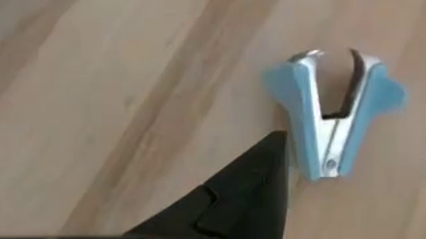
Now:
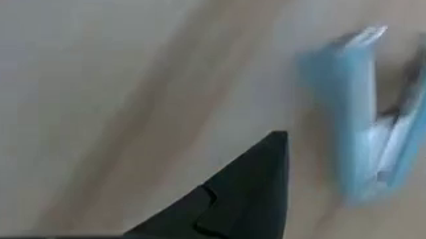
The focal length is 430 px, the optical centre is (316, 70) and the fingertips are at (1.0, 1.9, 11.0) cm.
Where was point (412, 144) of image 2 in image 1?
[354, 136]
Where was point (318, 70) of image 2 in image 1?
[281, 82]
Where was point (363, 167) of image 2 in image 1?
[316, 156]
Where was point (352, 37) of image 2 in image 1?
[305, 56]
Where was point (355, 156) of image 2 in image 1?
[307, 148]
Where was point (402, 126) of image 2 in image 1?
[343, 123]
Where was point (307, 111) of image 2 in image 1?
[273, 115]
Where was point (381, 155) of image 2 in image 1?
[329, 146]
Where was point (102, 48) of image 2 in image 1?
[115, 78]
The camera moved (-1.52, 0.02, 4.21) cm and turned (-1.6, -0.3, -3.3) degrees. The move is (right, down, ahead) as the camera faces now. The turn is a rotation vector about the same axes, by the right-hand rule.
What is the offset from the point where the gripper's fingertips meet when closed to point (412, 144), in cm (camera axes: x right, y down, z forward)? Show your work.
Same point in image 1: (354, 136)
Lens distortion: small
Without the rotation = (354, 136) rotated by (1.6, 0.3, 3.3) degrees = (353, 126)
Shift in x = 353 − 412 = -59 px
Pixels from centre = 353 − 316 = 37 px
Depth = (focal length × move right − pixels from centre × move ahead) ÷ shift = (430 × (-1.52) − 37 × 4.21) ÷ (-59) = (-653.6 − 155.77) ÷ (-59) = -809.37 ÷ (-59) = 13.7 cm
Right of the camera = (x − centre x) × depth ÷ focal length = (412 − 316) × 13.7 ÷ 430 = 3.1 cm
Down from the camera = (y − centre y) × depth ÷ focal length = (144 − 70) × 13.7 ÷ 430 = 2.4 cm
Offset = (right, down, depth) − fingertips = (3.1, 2.4, 13.7) − (1.0, 1.9, 11.0) = (2.1, 0.5, 2.7) cm
If I closed now, would that point be between the fingertips? no
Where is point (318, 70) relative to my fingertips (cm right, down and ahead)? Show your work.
Same point in image 1: (281, 82)
Lens distortion: small
Without the rotation = (281, 82) rotated by (1.6, 0.3, 3.3) degrees = (283, 68)
Shift in x = 283 − 318 = -35 px
Pixels from centre = 283 − 316 = -33 px
Depth = (focal length × move right − pixels from centre × move ahead) ÷ shift = (430 × (-1.52) − (-33) × 4.21) ÷ (-35) = (-653.6 − (-138.93)) ÷ (-35) = -514.67 ÷ (-35) = 14.7 cm
Right of the camera = (x − centre x) × depth ÷ focal length = (318 − 316) × 14.7 ÷ 430 = 0.1 cm
Down from the camera = (y − centre y) × depth ÷ focal length = (70 − 70) × 14.7 ÷ 430 = 0.0 cm
Offset = (right, down, depth) − fingertips = (0.1, 0.0, 14.7) − (1.0, 1.9, 11.0) = (-0.9, -1.9, 3.7) cm
If I closed now, would that point be between the fingertips? no
